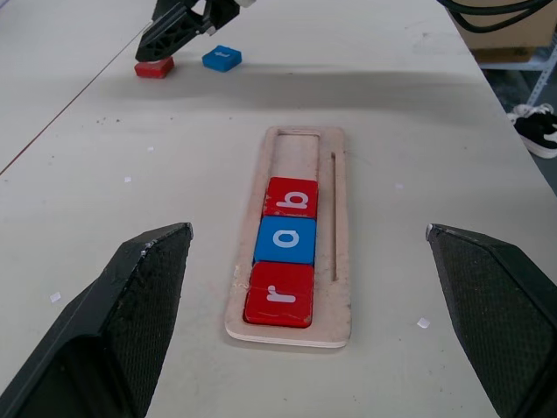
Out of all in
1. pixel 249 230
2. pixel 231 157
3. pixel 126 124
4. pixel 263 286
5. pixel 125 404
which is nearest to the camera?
pixel 125 404

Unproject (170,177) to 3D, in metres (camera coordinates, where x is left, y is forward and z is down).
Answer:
(0.077, 0.245, -0.022)

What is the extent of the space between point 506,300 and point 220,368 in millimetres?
125

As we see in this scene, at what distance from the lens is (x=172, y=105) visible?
1.019 feet

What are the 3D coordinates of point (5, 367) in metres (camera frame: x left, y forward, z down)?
(0.124, 0.154, 0.072)

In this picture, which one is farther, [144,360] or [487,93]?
[487,93]

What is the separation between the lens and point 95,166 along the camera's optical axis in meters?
0.255

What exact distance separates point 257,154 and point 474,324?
0.658 ft

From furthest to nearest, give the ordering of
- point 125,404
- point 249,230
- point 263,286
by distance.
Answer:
point 249,230 > point 263,286 > point 125,404

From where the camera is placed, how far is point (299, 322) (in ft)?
0.523

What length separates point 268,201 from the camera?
0.691 ft

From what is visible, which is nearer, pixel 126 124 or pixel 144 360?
pixel 144 360

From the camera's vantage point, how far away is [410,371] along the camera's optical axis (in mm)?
150

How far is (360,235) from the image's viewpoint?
0.203 m

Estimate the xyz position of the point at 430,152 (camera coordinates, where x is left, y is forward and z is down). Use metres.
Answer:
(-0.112, 0.252, -0.041)

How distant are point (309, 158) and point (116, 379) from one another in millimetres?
205

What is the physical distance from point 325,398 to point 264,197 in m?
0.120

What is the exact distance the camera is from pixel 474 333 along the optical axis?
80 mm

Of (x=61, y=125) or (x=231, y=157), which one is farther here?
(x=61, y=125)

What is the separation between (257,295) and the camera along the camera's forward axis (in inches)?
6.65

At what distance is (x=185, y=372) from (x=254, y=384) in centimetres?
3.2

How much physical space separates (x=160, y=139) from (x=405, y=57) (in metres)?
0.267

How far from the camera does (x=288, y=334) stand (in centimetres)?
16.0
